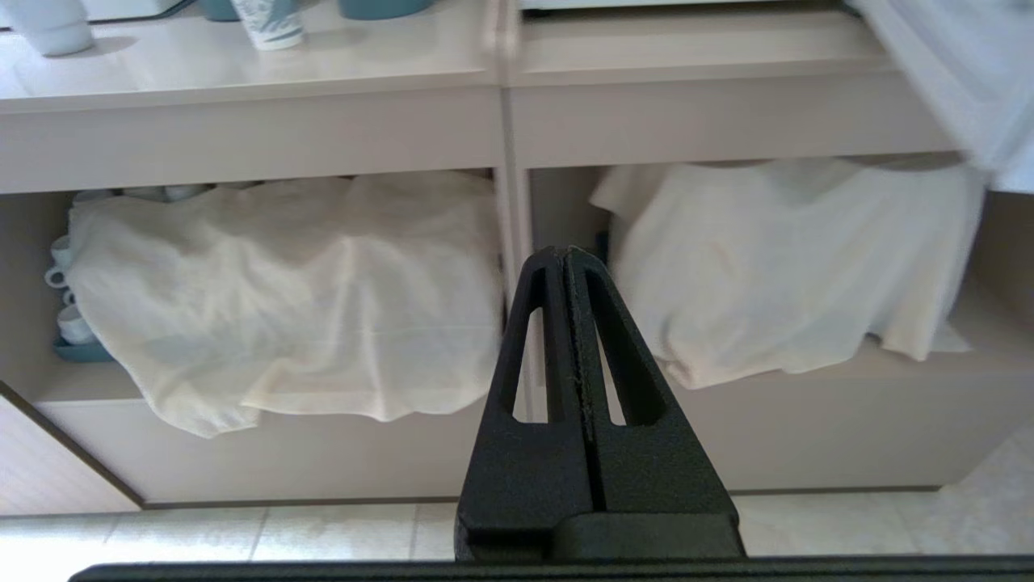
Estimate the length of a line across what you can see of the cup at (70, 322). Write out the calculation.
Physical size: about 6.6 cm
Edges: (62, 309), (82, 343)
Apparent size = sqrt((82 - 62)^2 + (343 - 309)^2) = 39 px
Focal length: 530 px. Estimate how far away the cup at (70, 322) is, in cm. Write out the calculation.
Depth = focal length * physical size / apparent size = 530 * 6.6 / 39 = 89.7 cm
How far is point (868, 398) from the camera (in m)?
0.854
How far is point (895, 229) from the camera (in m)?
0.728
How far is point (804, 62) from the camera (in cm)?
48.1
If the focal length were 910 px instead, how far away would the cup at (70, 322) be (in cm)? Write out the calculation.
Depth = focal length * physical size / apparent size = 910 * 6.6 / 39 = 154.0 cm
